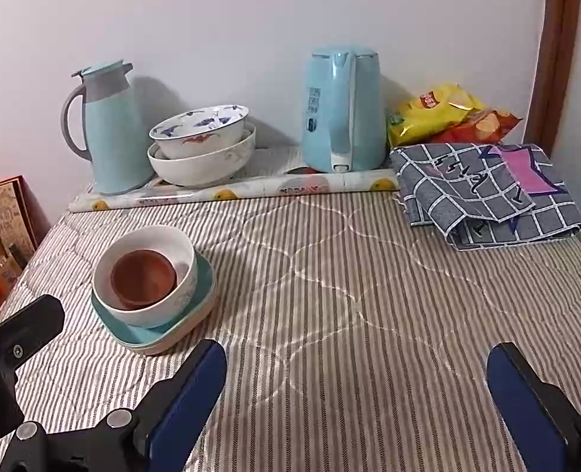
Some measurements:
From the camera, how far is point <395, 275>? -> It's 16.3 inches away.
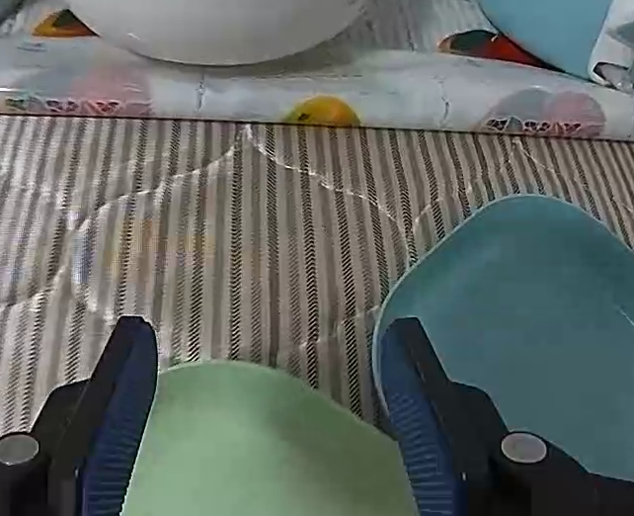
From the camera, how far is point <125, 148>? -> It's 11.0 inches away.
